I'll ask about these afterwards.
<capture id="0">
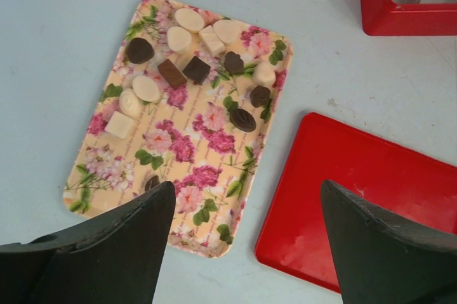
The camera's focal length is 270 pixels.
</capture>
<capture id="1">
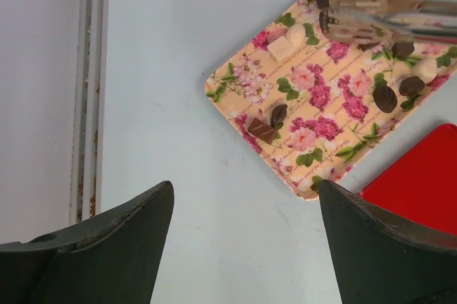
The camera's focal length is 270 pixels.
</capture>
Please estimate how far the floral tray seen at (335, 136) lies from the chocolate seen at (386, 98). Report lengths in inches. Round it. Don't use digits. three inches
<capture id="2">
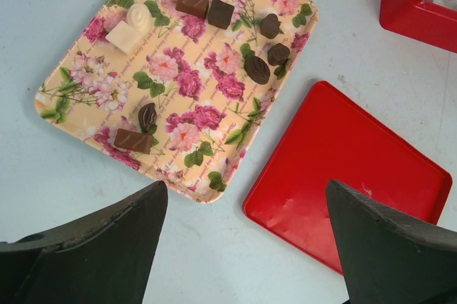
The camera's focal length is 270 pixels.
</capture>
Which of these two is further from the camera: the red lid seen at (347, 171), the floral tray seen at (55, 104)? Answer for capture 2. the red lid
